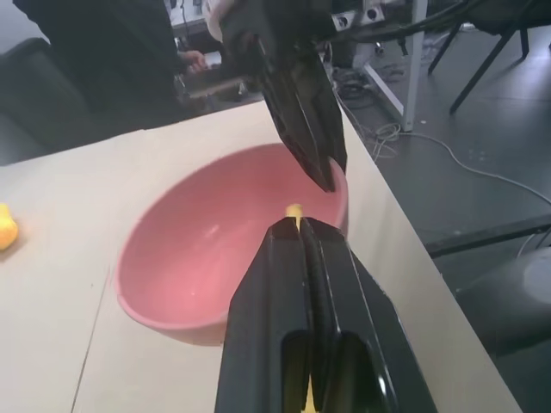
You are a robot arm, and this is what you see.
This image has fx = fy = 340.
8 inches: is the surface at 489,305 farther than that from the camera? Write 1 for yes and 0 for no.
1
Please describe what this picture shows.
The picture shows black gripper fingers in the foreground holding something yellow near a bowl on a light tabletop, with another dark robotic gripper at the bowl's rim and a dark floor with cables in the background.
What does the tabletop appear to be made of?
Possibly wood or laminate.
I want to know how far the surface at 260,88 is from the bowl at 198,249.
4.2 inches
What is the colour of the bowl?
The bowl is pink.
Which is the far one, the surface at 395,237 or the bowl at 198,249?
the surface at 395,237
